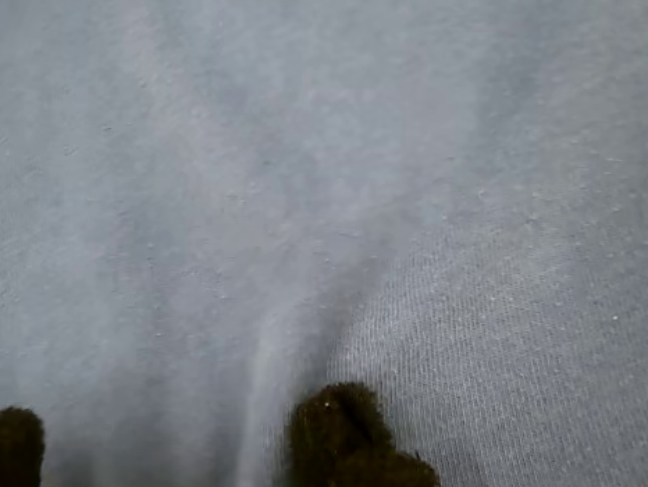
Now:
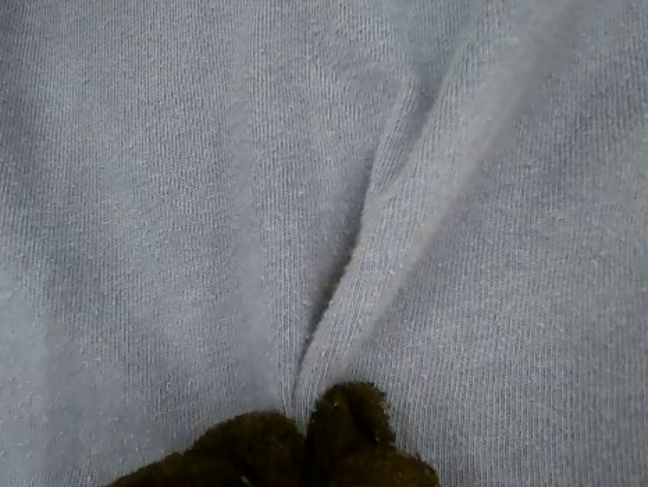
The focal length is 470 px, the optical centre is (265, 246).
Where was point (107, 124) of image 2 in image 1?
out of view
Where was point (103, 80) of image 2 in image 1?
out of view
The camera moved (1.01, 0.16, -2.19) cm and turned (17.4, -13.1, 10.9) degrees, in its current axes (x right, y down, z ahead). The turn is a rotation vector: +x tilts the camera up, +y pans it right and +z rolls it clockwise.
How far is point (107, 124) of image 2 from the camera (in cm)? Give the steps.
Match in image 1: out of view, so can't triangulate
Depth ≈ 12.9 cm
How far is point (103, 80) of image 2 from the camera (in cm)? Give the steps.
Match in image 1: out of view, so can't triangulate
Depth ≈ 13.1 cm
